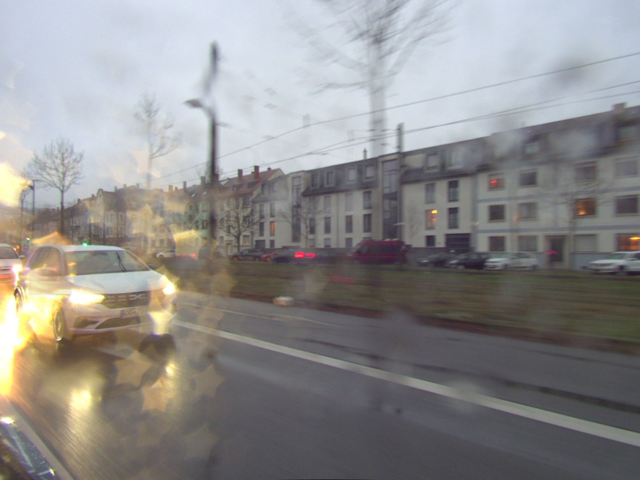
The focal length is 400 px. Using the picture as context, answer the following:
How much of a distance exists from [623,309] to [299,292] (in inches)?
287

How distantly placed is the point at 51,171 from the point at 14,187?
42.1 feet

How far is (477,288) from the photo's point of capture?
13.2 m

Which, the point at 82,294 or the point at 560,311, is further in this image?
the point at 560,311

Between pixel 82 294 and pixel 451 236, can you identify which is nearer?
pixel 82 294

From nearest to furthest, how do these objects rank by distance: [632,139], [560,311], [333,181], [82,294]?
[82,294]
[560,311]
[632,139]
[333,181]

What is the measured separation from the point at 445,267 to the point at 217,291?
22.5 metres

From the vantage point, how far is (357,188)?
1965 inches

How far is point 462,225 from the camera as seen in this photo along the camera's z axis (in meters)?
40.9

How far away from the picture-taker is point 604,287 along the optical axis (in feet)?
44.5

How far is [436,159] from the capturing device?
43.9 m

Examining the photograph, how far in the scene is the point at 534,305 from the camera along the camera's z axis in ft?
27.6

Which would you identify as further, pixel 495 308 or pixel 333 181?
pixel 333 181

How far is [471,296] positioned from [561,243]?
31.5 metres

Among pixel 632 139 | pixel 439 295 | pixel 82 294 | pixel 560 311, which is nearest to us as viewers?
pixel 82 294

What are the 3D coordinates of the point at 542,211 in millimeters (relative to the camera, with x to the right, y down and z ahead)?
(20252, -2509, 35760)

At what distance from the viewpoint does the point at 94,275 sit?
7222mm

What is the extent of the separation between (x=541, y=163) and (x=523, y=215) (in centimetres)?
476

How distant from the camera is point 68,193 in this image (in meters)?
28.2

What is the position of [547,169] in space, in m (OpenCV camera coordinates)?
(20.66, -6.26, 35.55)

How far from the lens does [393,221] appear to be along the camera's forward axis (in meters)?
46.9

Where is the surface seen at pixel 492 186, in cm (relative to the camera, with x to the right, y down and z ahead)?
(1709, -518, 3908)

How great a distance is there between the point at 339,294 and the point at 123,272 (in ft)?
17.1
